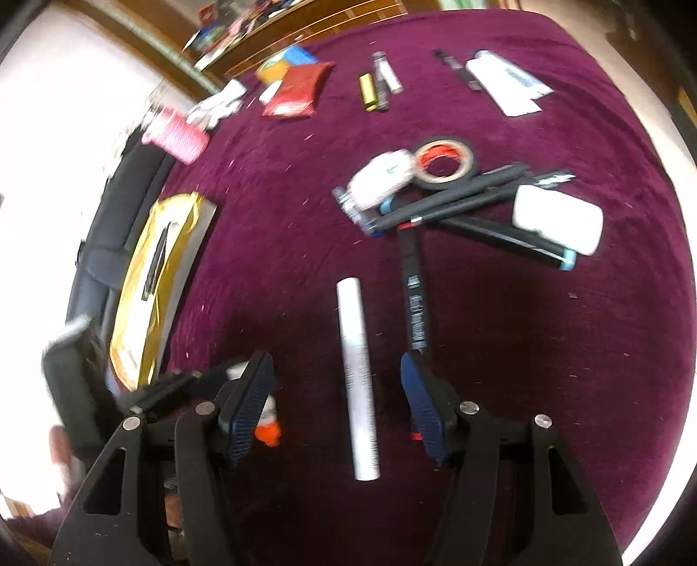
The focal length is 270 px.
the spot at x=343, y=476 or the spot at x=227, y=396 farther away: The spot at x=343, y=476.
depth difference (the spot at x=283, y=454 farther than the spot at x=184, y=446): 0.131 meters.
depth to the spot at x=348, y=453: 0.164 meters.
the spot at x=129, y=271 distance from lens: 0.393 meters.
